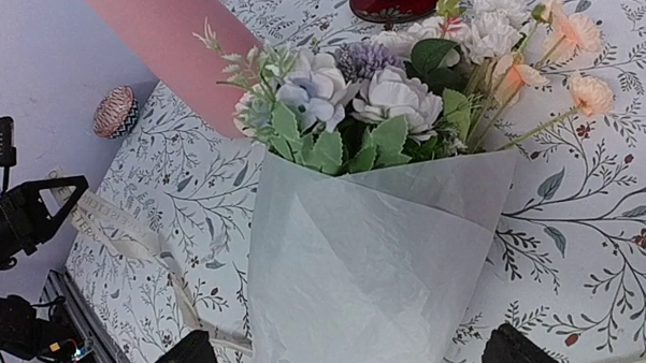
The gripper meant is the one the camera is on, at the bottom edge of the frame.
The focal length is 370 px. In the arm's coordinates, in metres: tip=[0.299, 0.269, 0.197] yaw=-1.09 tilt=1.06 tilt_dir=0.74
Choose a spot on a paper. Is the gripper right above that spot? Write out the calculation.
Paper: pixel (367, 261)
Going straight down, the gripper lands at: (446, 354)
Offset right in the picture ~ -0.036 m
Offset up in the picture ~ 0.061 m
Picture right, in the arm's axes = (cos(yaw), sin(yaw)) = (cos(-1.09), sin(-1.09)) = (0.462, -0.887)
Picture up, in the arm's axes = (-sin(yaw), cos(yaw)) = (0.887, 0.462)
Move = offset right * picture right + offset up * picture up = -0.036 * (0.462, -0.887) + 0.061 * (0.887, 0.462) = (0.037, 0.060) m
Goal = tip + move = (0.299, 0.269) + (0.037, 0.060) = (0.336, 0.329) m
Length of the move = sqrt(0.037**2 + 0.060**2) = 0.070 m
Lined up (within 0.02 m)? 0.070 >= 0.02, so no
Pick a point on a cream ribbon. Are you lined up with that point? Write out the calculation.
Cream ribbon: pixel (142, 246)
Going straight down, the gripper lands at: (446, 354)
Offset right in the picture ~ -0.366 m
Offset up in the picture ~ 0.131 m
Picture right, in the arm's axes = (cos(yaw), sin(yaw)) = (cos(-1.09), sin(-1.09)) = (0.462, -0.887)
Picture up, in the arm's axes = (-sin(yaw), cos(yaw)) = (0.887, 0.462)
Move = offset right * picture right + offset up * picture up = -0.366 * (0.462, -0.887) + 0.131 * (0.887, 0.462) = (-0.053, 0.385) m
Goal = tip + move = (0.299, 0.269) + (-0.053, 0.385) = (0.246, 0.654) m
Length of the move = sqrt((-0.053)**2 + 0.385**2) = 0.389 m
Lined up (within 0.02 m)? 0.389 >= 0.02, so no
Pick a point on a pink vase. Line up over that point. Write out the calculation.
Pink vase: pixel (154, 3)
Going straight down, the gripper lands at: (446, 354)
Offset right in the picture ~ -0.182 m
Offset up in the picture ~ 0.280 m
Picture right, in the arm's axes = (cos(yaw), sin(yaw)) = (cos(-1.09), sin(-1.09)) = (0.462, -0.887)
Picture up, in the arm's axes = (-sin(yaw), cos(yaw)) = (0.887, 0.462)
Move = offset right * picture right + offset up * picture up = -0.182 * (0.462, -0.887) + 0.280 * (0.887, 0.462) = (0.164, 0.291) m
Goal = tip + move = (0.299, 0.269) + (0.164, 0.291) = (0.463, 0.560) m
Length of the move = sqrt(0.164**2 + 0.291**2) = 0.334 m
Lined up before the move (within 0.02 m)? 0.334 >= 0.02, so no
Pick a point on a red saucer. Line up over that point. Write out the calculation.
Red saucer: pixel (406, 9)
Going straight down, the gripper lands at: (446, 354)
Offset right in the picture ~ 0.009 m, ignoring height (the point only appears left of the landing spot because of the viewpoint)
Offset up in the picture ~ 0.385 m
Picture right, in the arm's axes = (cos(yaw), sin(yaw)) = (cos(-1.09), sin(-1.09)) = (0.462, -0.887)
Picture up, in the arm's axes = (-sin(yaw), cos(yaw)) = (0.887, 0.462)
Move = offset right * picture right + offset up * picture up = 0.009 * (0.462, -0.887) + 0.385 * (0.887, 0.462) = (0.346, 0.170) m
Goal = tip + move = (0.299, 0.269) + (0.346, 0.170) = (0.645, 0.439) m
Length of the move = sqrt(0.346**2 + 0.170**2) = 0.386 m
Lined up before the move (within 0.02 m)? 0.386 >= 0.02, so no
